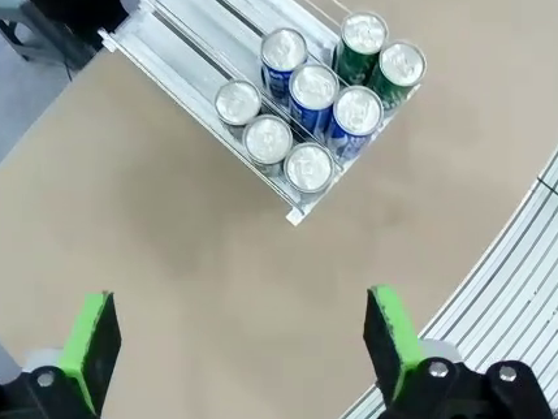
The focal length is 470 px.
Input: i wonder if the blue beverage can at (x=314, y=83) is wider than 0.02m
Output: yes
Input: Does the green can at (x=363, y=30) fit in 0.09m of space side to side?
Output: yes
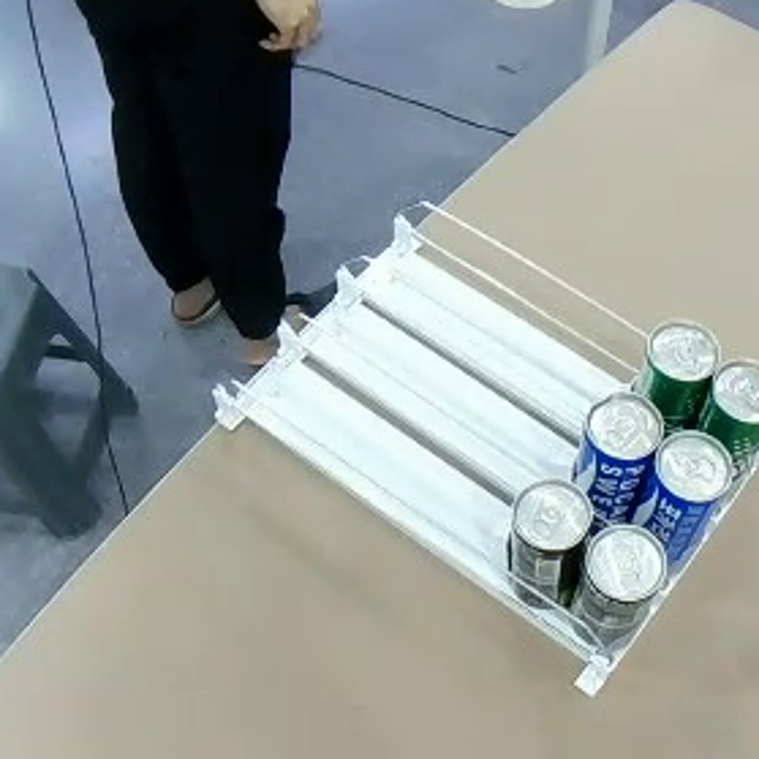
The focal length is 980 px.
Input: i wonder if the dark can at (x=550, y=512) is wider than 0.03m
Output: yes
